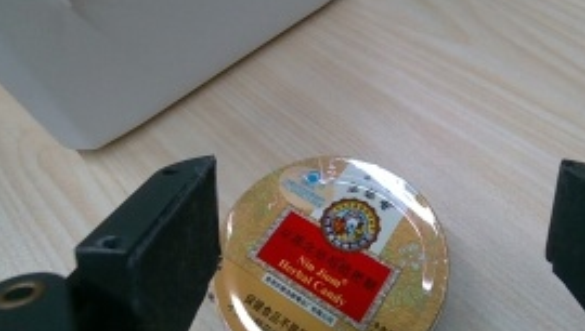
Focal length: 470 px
1. how far away is pixel [395, 9] from the camera in this shot
[a] 9.1 inches
[b] 4.5 inches
a
2. What's the distance from my viewpoint to pixel [276, 247]?
[a] 1.0 inches
[b] 5.7 inches
[c] 3.2 inches
[d] 1.8 inches
b
3. What's the distance from my viewpoint to pixel [566, 130]?
[a] 3.6 inches
[b] 7.2 inches
[c] 5.1 inches
b
4. How far away from the viewer does pixel [228, 50] sit?
[a] 12.3 inches
[b] 18.8 inches
[c] 8.1 inches
[d] 28.7 inches
c
5. Camera-to-pixel [423, 208] range?
[a] 3.9 inches
[b] 5.7 inches
[c] 8.3 inches
[d] 12.2 inches
b
6. How far away from the viewer does pixel [453, 277] sit?
[a] 1.9 inches
[b] 3.4 inches
[c] 6.2 inches
c
